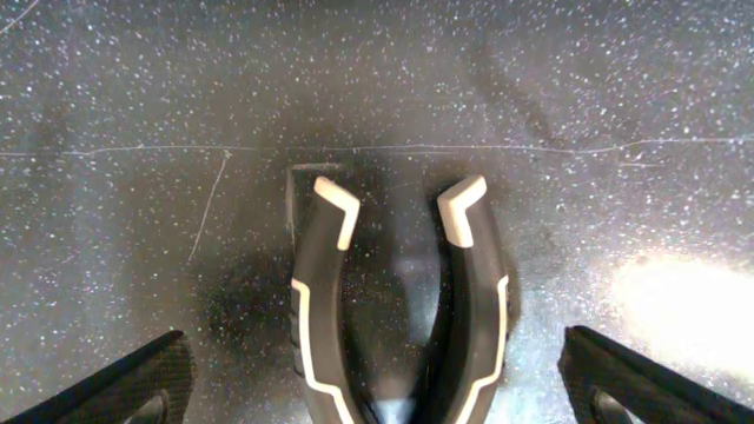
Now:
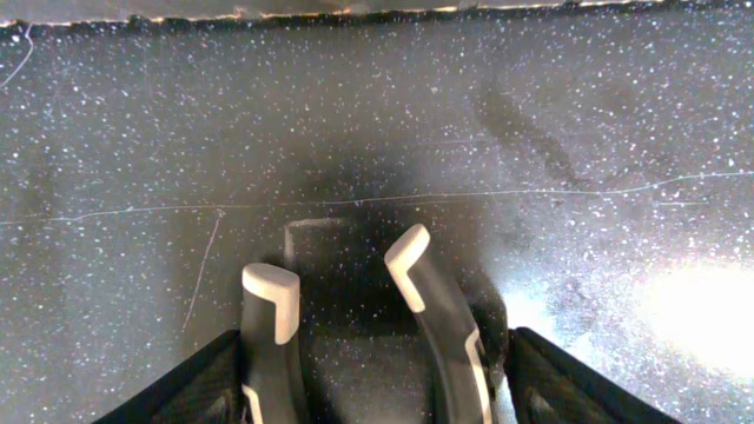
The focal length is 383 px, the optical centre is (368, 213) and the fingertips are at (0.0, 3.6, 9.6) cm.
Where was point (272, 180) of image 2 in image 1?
[277, 125]
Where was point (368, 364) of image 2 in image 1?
[359, 298]
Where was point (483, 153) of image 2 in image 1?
[471, 110]
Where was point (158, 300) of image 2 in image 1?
[165, 234]
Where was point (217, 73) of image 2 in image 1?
[228, 21]
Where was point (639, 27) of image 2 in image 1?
[614, 3]
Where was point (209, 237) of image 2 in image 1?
[215, 176]
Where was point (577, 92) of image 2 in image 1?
[557, 59]
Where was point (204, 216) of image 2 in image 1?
[211, 156]
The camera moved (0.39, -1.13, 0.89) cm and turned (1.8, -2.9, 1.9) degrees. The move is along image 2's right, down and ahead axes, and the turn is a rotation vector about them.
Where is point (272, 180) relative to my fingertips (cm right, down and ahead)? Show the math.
In image 1: (277, 125)
Lens distortion: small
With the camera's turn undone = (277, 125) rotated by (-1.8, 2.9, -1.9) degrees = (295, 141)
Parallax in y = 141 - 180 = -39 px
Pixels from centre = 141 - 213 = -72 px
Depth = (focal length * move down - pixels from centre * move ahead) / parallax = (383 * (-1.13) - (-72) * 0.89) / (-39) = (-432.79 - (-64.08)) / (-39) = -368.71 / (-39) = 9.5 cm
Right of the camera = (x - centre x) * depth / focal length = (272 - 368) * 9.5 / 383 = -2.4 cm
Down from the camera = (y - centre y) * depth / focal length = (180 - 213) * 9.5 / 383 = -0.8 cm
From the fingertips = (right, down, depth) - fingertips = (-2.4, -0.8, 9.5) - (0.0, 3.6, 9.6) = (-2.4, -4.4, -0.1) cm
Between the fingers? no
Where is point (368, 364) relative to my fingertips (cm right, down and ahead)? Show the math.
In image 1: (359, 298)
Lens distortion: small
With the camera's turn undone = (359, 298) rotated by (-1.8, 2.9, -1.9) degrees = (381, 311)
Parallax in y = 311 - 364 = -53 px
Pixels from centre = 311 - 213 = 98 px
Depth = (focal length * move down - pixels from centre * move ahead) / parallax = (383 * (-1.13) - 98 * 0.89) / (-53) = (-432.79 - 87.22) / (-53) = -520.01 / (-53) = 9.8 cm
Right of the camera = (x - centre x) * depth / focal length = (368 - 368) * 9.8 / 383 = 0.0 cm
Down from the camera = (y - centre y) * depth / focal length = (364 - 213) * 9.8 / 383 = 3.9 cm
From the fingertips = (right, down, depth) - fingertips = (0.0, 3.9, 9.8) - (0.0, 3.6, 9.6) = (0.0, 0.3, 0.2) cm
Between the fingers? yes
